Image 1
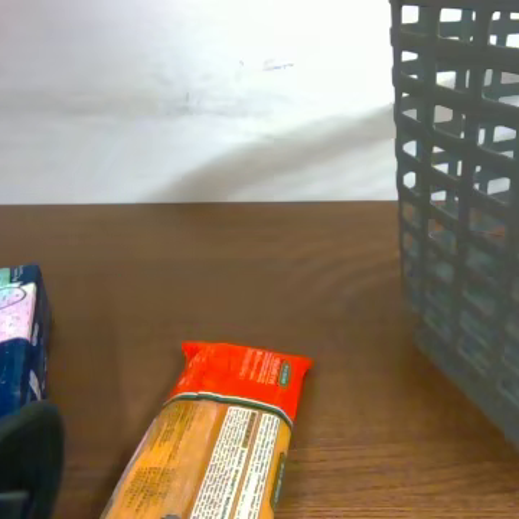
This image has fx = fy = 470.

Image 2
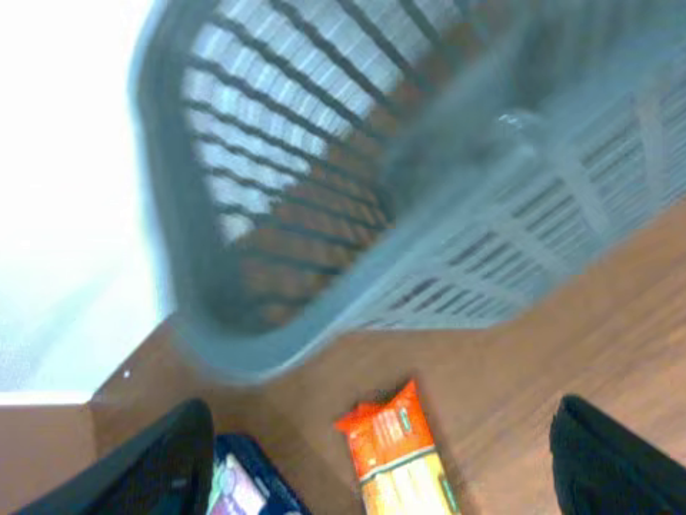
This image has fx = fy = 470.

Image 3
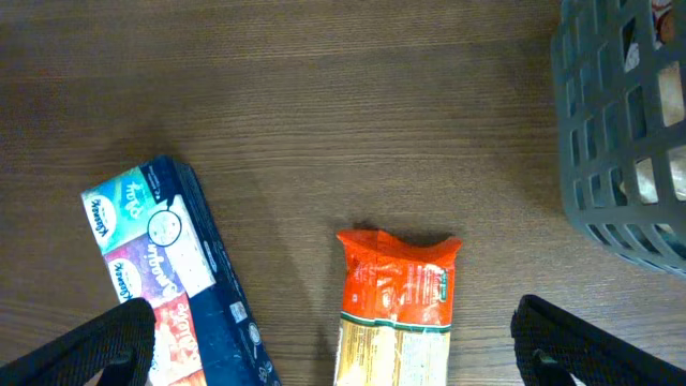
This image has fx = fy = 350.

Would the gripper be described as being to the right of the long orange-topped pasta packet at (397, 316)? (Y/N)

N

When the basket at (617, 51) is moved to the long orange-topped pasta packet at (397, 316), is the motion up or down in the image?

Down

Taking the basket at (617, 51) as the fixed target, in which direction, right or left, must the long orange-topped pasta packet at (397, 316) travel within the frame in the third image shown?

Right

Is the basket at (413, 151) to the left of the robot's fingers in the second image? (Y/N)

N

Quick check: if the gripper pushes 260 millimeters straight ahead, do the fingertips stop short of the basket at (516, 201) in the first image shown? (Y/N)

N

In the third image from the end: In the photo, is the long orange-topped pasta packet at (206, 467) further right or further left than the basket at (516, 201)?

Left

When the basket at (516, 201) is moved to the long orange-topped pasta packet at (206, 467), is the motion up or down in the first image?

Down

